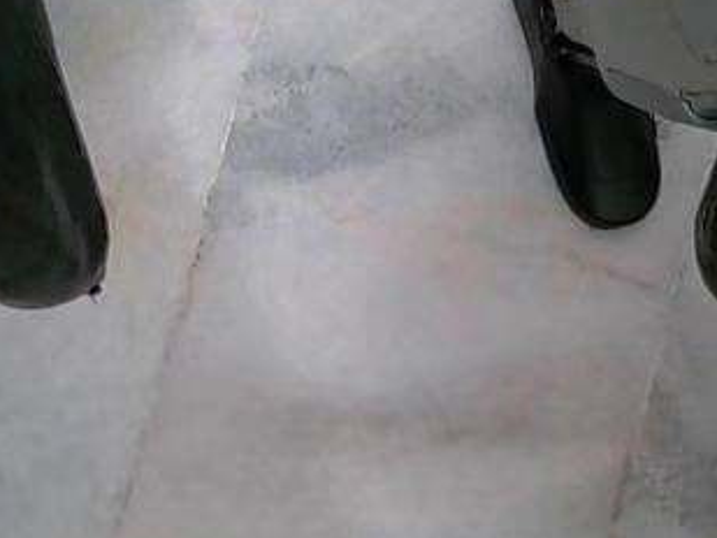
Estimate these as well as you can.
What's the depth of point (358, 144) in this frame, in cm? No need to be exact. 62 centimeters.
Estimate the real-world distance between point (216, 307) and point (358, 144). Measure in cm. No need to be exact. 14 centimeters.
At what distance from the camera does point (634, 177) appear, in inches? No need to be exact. 23 inches.
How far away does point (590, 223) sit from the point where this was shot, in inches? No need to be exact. 24 inches.
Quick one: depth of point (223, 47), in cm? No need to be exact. 63 centimeters.
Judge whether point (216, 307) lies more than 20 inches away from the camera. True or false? True.
